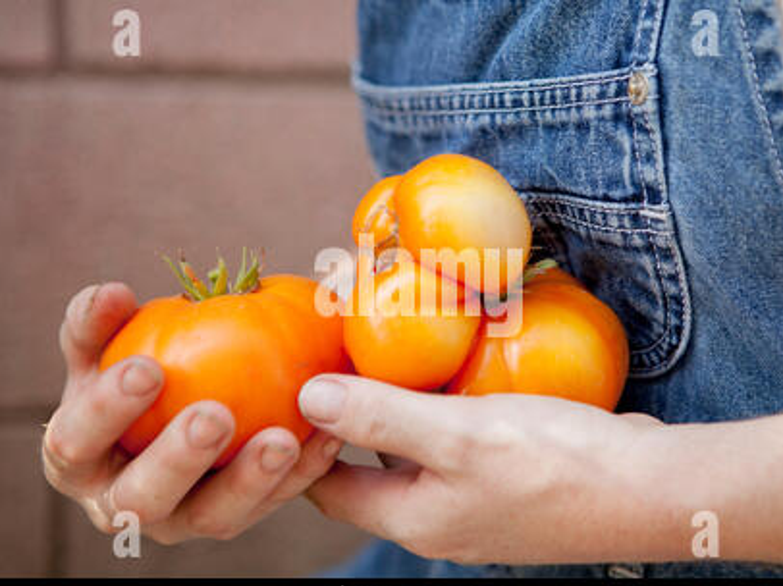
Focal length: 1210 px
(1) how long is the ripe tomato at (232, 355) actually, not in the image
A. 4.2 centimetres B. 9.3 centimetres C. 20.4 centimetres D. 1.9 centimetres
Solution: B.
